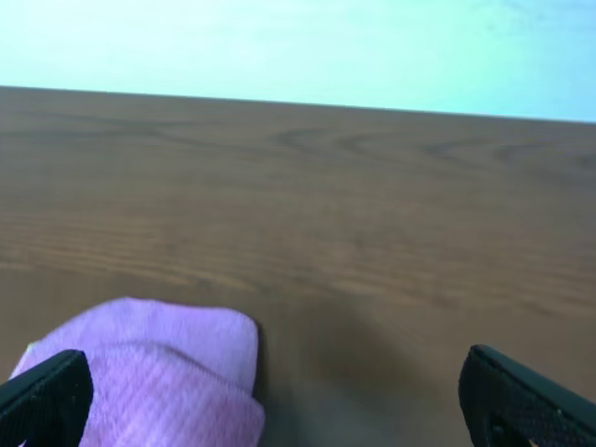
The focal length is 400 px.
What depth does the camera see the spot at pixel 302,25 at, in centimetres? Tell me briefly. The spot at pixel 302,25 sits about 54.3 cm away.
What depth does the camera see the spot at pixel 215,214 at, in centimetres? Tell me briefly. The spot at pixel 215,214 sits about 43.3 cm away.
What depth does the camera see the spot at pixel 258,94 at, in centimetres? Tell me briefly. The spot at pixel 258,94 sits about 61.3 cm away.
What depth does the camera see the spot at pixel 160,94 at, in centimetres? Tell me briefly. The spot at pixel 160,94 sits about 61.5 cm away.
